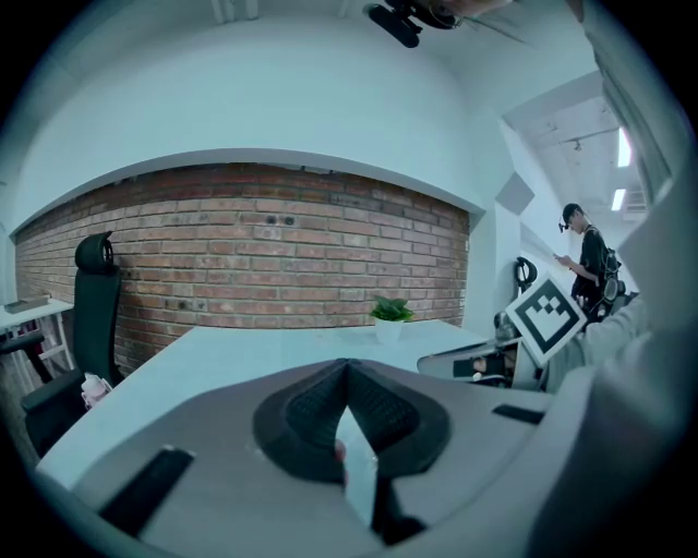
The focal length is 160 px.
If I drew a straight line from the surface at column 276, row 205 to the surface at column 252, row 289, how long would it be, in cm? Digits only.
34.8
If I drew a straight line from the surface at column 378, row 134 to the surface at column 337, row 292, how long would it be, in cm? Digits only.
70.0
If I drew a straight line from the surface at column 455, row 279 to the surface at column 353, row 353, how long would it be, in cm? Digits only.
78.6
How far off is the surface at column 378, row 134 from whoever took this picture, in cm? Digits only.
55.1
